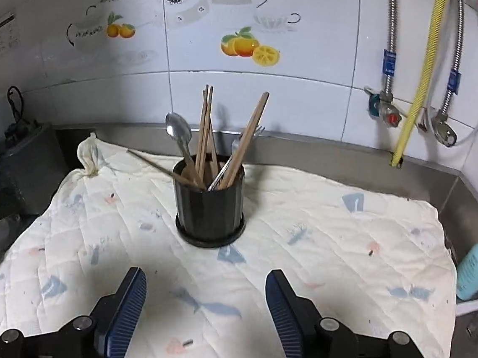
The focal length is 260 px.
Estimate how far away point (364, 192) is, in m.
0.426
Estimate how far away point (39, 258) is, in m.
0.383
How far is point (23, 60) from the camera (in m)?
0.465
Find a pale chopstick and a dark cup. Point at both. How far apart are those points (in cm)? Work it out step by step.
Pale chopstick: at (245, 138), depth: about 36.9 cm
Dark cup: at (210, 220), depth: about 36.6 cm
Difference across the image: about 13.0 cm
Depth difference = 36.9 - 36.6 = 0.3 cm
Straight-line distance = sqrt(difference across the image^2 + depth difference^2) = sqrt(13.0^2 + 0.3^2) = 13.0 cm
